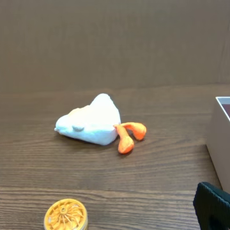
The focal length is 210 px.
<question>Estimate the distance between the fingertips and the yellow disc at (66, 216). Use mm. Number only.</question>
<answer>173</answer>
